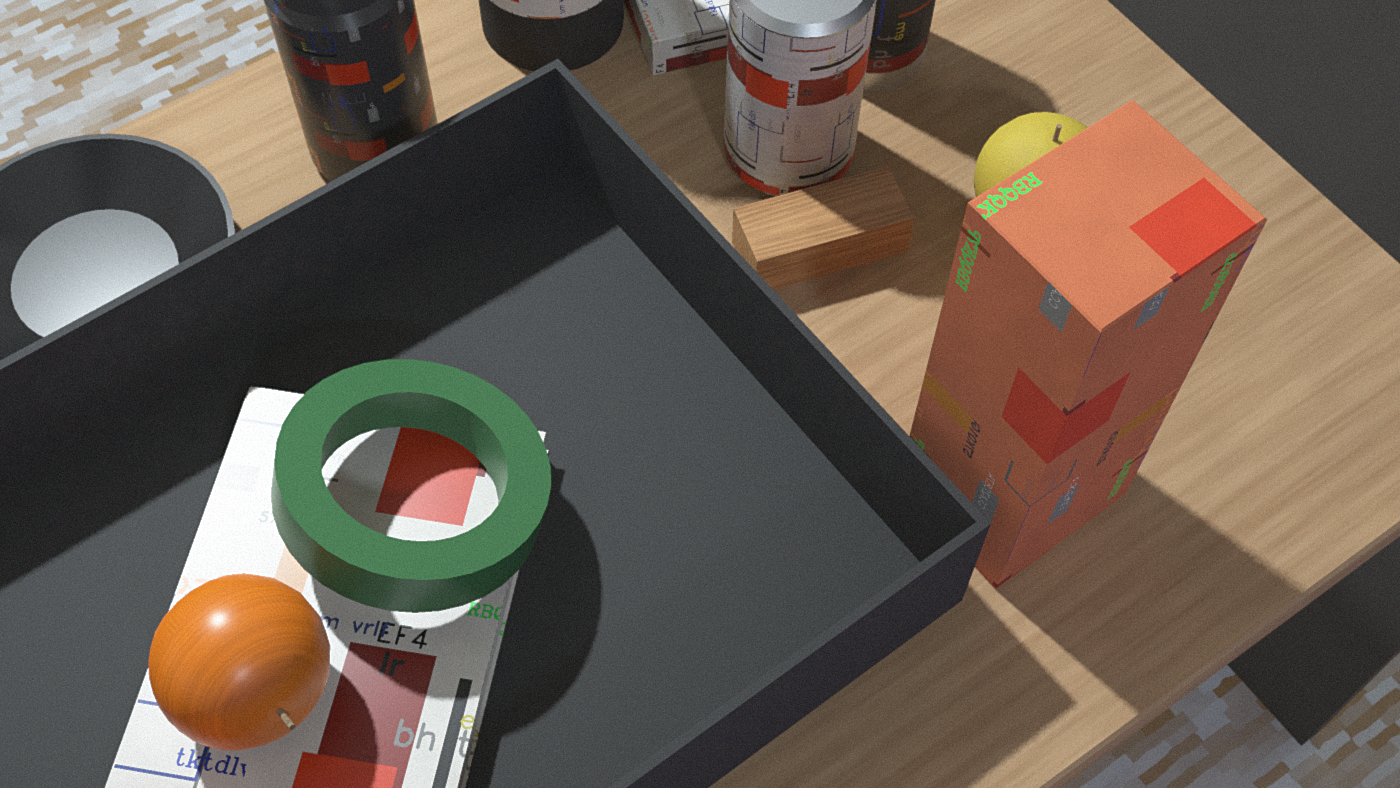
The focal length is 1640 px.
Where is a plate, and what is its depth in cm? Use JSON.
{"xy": [96, 226], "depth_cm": 79.8}
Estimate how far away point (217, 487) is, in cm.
70.8
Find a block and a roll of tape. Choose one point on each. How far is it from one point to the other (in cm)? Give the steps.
Block: at (824, 228), depth ≈ 77.4 cm
Roll of tape: at (391, 560), depth ≈ 63.8 cm
Difference in the image plane ≈ 22.9 cm
Depth difference = 77.4 - 63.8 = 13.6 cm
Straight-line distance = √(difference in the image plane² + depth difference²) = √(22.9² + 13.6²) = 26.6 cm
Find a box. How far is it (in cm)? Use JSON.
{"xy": [1075, 327], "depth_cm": 54.5}
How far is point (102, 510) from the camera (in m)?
0.721
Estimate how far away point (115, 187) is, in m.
0.804
